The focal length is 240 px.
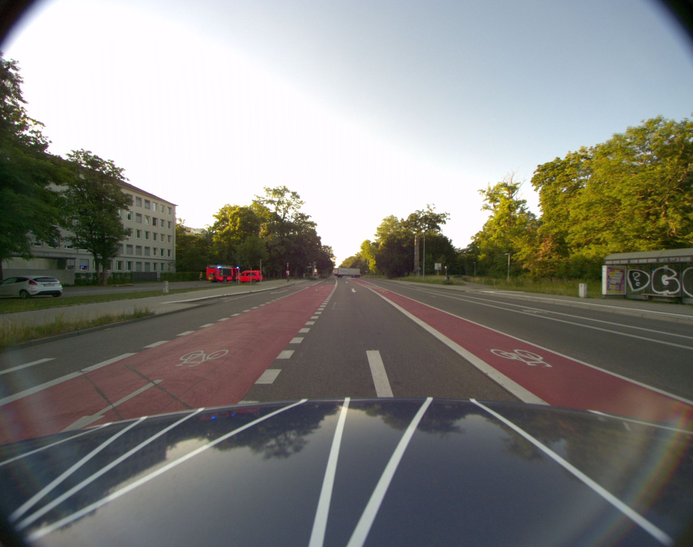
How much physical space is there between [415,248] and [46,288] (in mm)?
62215

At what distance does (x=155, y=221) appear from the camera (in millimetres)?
53643

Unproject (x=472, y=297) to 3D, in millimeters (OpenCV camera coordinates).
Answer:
(9114, 1584, 17817)

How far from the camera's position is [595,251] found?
24.3m

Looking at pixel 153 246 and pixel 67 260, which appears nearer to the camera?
pixel 67 260

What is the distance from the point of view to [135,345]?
613 cm

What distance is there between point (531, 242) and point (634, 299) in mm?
18981

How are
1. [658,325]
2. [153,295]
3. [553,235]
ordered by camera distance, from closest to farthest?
[658,325], [153,295], [553,235]

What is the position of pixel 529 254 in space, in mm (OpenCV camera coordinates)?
(22414, -2727, 30039)

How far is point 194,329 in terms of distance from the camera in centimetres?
784

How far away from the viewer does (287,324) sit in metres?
8.24

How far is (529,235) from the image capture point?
3008 centimetres

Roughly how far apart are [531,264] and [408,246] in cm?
3850

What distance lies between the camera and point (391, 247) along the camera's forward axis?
6610cm

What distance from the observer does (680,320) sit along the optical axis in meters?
8.82

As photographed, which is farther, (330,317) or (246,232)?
(246,232)

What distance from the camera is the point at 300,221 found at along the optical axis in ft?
209

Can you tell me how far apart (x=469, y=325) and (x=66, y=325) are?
12.2m

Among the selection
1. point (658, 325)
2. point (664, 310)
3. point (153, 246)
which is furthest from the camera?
point (153, 246)

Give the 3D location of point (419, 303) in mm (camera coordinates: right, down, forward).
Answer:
(4069, 1534, 13740)

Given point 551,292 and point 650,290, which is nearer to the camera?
point 650,290

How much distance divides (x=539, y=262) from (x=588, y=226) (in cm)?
570

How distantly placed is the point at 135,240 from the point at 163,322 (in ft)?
172
